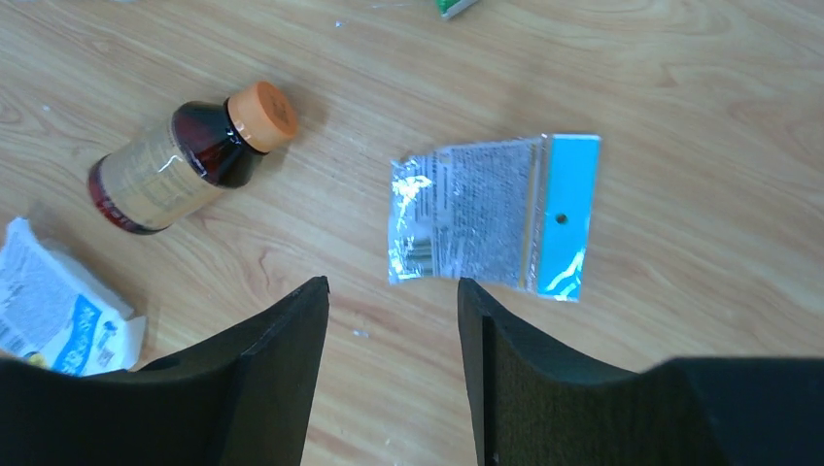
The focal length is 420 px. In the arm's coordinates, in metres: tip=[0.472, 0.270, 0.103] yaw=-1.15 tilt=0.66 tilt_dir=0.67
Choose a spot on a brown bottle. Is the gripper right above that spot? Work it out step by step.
Brown bottle: at (192, 159)
Where the gripper would land: (418, 245)
Offset right in the picture ≈ -0.094 m
Offset up in the picture ≈ 0.042 m
Picture right, in the arm's axes = (cos(yaw), sin(yaw)) = (cos(-1.15), sin(-1.15)) = (0.408, -0.913)
Picture up, in the arm's axes = (-sin(yaw), cos(yaw)) = (0.913, 0.408)
Move = offset right × picture right + offset up × picture up = -0.094 × (0.408, -0.913) + 0.042 × (0.913, 0.408) = (0.000, 0.103) m
Goal = tip + move = (0.472, 0.270) + (0.000, 0.103) = (0.472, 0.373) m
Length of the move = √(0.000² + 0.103²) = 0.103 m
Lined up (within 0.02 m)? 0.103 ≥ 0.02, so no
